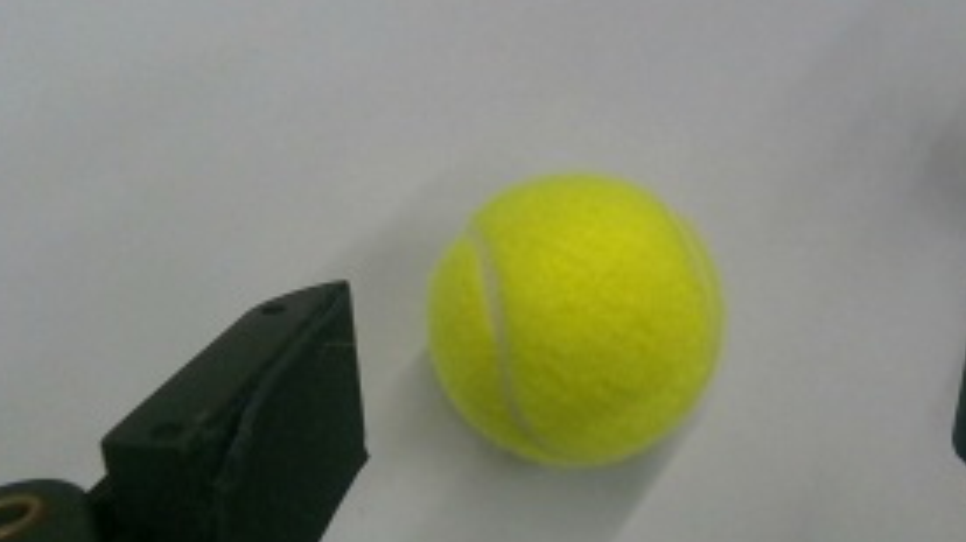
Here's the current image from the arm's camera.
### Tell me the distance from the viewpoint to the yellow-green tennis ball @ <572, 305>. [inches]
5.7

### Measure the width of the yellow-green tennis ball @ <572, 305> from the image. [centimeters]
6.0

